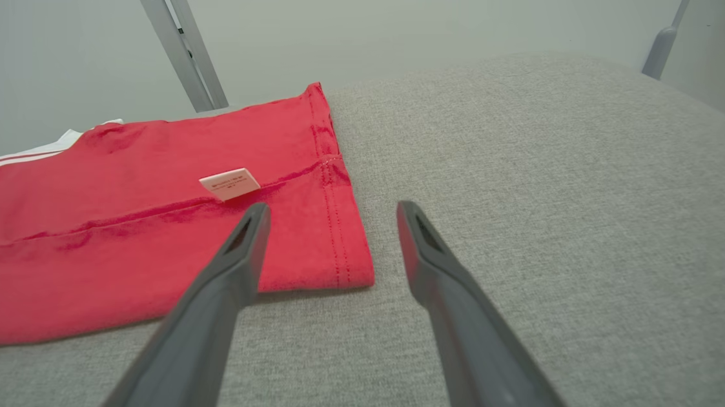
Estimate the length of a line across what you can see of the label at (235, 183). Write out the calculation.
Actual size ≈ 2.9 cm
Edges: (208, 191), (254, 178)
Apparent size = sqrt((254 - 208)^2 + (191 - 178)^2) = 48 px
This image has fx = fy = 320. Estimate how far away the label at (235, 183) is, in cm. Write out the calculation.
Distance = focal length * actual size / apparent size = 320 * 2.9 / 48 = 19.3 cm
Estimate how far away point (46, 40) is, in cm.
59.1
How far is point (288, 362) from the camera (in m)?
0.143
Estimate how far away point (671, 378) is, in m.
0.114
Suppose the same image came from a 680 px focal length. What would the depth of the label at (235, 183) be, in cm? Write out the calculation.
Distance = focal length * actual size / apparent size = 680 * 2.9 / 48 = 41.1 cm
